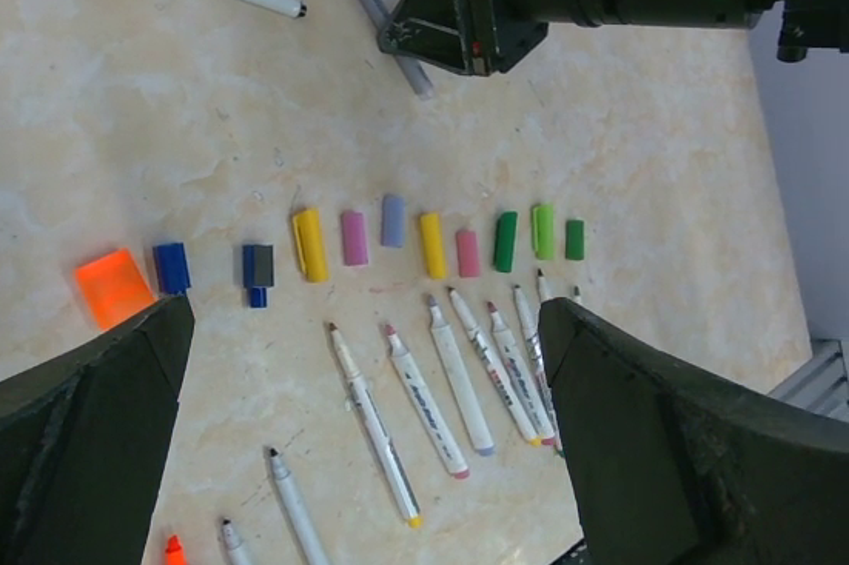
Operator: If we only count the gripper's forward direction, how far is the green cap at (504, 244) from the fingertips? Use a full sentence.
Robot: The green cap at (504, 244) lies ahead of the gripper tips, along the gripper axis, by 181 mm.
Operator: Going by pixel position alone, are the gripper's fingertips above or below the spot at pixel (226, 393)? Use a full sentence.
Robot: The gripper's fingertips appear above the spot at pixel (226, 393) in the photo.
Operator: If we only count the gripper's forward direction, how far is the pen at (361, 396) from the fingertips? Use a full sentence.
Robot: The pen at (361, 396) lies ahead of the gripper tips, along the gripper axis, by 69 mm.
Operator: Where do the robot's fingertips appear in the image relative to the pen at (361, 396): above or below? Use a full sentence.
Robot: In the image, the robot's fingertips are above the pen at (361, 396).
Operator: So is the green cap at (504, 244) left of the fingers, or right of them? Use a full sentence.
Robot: To reach the green cap at (504, 244), the hand has to go right.
